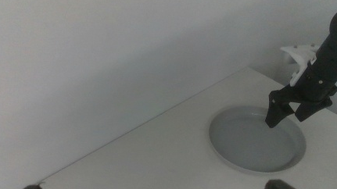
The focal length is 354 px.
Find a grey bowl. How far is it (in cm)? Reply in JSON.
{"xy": [256, 137], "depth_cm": 73.6}
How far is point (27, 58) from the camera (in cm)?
51.6
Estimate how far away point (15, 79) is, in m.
0.522
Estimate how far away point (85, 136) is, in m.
0.690
